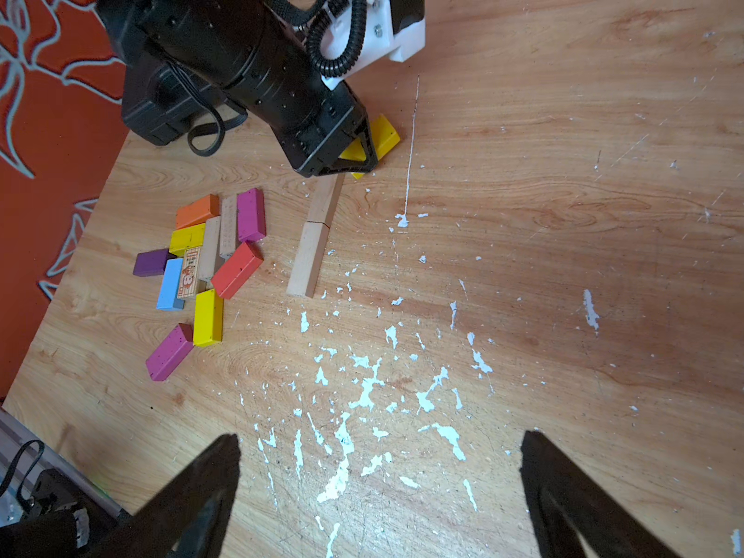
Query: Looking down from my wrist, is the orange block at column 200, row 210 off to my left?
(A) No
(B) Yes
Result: (B) Yes
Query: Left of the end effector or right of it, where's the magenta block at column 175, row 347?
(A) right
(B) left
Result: (B) left
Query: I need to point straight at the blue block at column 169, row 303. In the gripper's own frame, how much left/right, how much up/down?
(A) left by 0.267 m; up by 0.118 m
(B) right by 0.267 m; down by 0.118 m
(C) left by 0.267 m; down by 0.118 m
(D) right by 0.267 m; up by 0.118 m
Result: (C) left by 0.267 m; down by 0.118 m
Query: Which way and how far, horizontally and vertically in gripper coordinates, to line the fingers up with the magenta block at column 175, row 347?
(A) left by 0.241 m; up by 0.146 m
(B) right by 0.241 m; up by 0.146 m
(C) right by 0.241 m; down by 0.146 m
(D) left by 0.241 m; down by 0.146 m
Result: (D) left by 0.241 m; down by 0.146 m
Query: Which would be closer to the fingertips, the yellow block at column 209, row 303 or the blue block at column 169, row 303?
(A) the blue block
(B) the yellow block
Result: (B) the yellow block
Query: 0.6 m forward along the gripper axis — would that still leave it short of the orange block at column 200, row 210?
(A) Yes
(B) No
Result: (B) No
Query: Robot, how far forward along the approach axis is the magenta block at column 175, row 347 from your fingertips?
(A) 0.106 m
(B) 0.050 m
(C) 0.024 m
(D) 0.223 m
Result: (D) 0.223 m
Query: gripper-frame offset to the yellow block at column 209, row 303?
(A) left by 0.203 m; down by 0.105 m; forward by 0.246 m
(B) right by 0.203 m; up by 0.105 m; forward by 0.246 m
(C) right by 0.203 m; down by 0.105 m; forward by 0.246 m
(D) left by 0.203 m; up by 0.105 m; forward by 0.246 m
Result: (A) left by 0.203 m; down by 0.105 m; forward by 0.246 m
